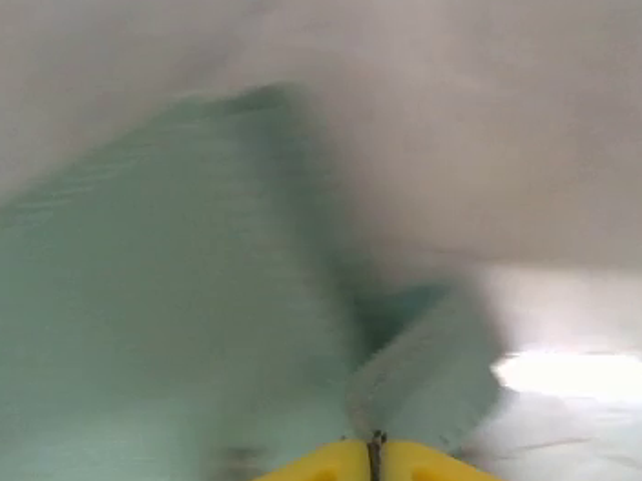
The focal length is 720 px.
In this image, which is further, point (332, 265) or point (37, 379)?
point (332, 265)

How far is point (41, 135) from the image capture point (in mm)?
135

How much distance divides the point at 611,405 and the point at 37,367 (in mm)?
91

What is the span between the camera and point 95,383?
0.335 feet

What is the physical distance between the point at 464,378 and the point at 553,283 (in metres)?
0.022

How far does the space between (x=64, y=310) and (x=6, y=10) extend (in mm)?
63

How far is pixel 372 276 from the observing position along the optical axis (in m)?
0.125

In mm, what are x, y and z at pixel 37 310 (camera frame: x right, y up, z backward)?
(-37, -9, -97)

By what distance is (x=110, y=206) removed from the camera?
0.097 m

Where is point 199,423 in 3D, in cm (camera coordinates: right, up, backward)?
(-1.8, -2.7, -10.9)

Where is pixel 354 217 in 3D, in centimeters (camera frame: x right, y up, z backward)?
(0.6, 0.4, -12.2)

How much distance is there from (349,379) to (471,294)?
25 mm

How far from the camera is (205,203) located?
0.334 ft

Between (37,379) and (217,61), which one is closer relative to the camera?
(37,379)

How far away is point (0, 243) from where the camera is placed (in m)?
0.093

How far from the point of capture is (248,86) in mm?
120

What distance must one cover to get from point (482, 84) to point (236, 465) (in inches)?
2.75

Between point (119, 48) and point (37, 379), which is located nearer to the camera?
point (37, 379)

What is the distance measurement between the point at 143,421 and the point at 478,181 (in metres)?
0.063

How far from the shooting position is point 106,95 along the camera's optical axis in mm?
128

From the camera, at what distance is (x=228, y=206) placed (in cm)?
10.3
